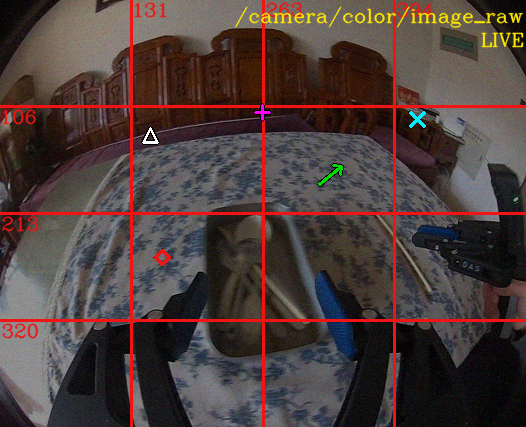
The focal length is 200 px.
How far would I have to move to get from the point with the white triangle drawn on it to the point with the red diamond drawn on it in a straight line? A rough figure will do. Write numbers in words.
One hundred nine centimetres
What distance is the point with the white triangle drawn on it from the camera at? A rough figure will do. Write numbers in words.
One hundred two centimetres
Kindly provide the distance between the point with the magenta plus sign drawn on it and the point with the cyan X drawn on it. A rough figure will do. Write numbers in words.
One hundred thirteen centimetres
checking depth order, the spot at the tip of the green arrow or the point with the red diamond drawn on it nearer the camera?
The point with the red diamond drawn on it
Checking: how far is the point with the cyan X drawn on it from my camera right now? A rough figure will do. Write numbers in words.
Ninety-nine centimetres
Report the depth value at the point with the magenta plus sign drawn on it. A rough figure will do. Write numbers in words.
One hundred sixteen centimetres
